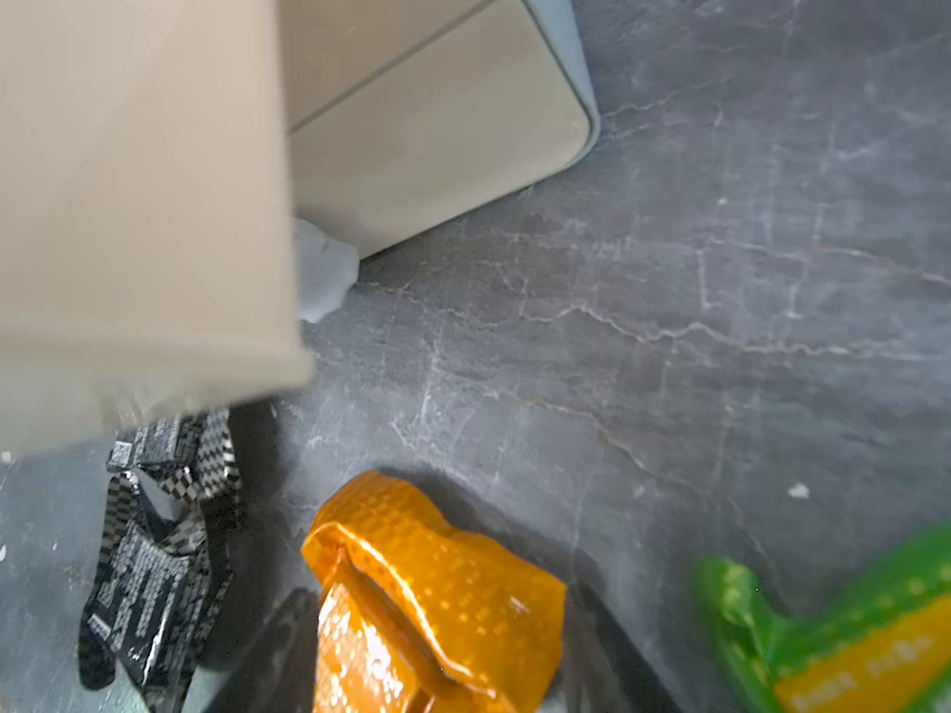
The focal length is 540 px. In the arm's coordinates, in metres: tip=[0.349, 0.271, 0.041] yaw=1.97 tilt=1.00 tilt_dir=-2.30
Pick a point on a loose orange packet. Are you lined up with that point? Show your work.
Loose orange packet: at (427, 639)
Where the gripper would land if it went straight down: (493, 596)
Error right in the image ≈ -0.013 m
Error up in the image ≈ -0.008 m
Image right, in the arm's axes = (cos(yaw), sin(yaw)) = (cos(1.97), sin(1.97)) = (-0.389, 0.921)
Image up, in the arm's axes = (-sin(yaw), cos(yaw)) = (-0.921, -0.389)
Move = error right · image right + error up · image up = -0.013 · (-0.389, 0.921) + (-0.008) · (-0.921, -0.389) = (0.012, -0.009) m
Goal = tip + move = (0.349, 0.271) + (0.012, -0.009) = (0.361, 0.262) m
Length of the move = √(0.012² + (-0.009)²) = 0.015 m
Lined up (within 0.02 m)? 0.015 < 0.02, so yes
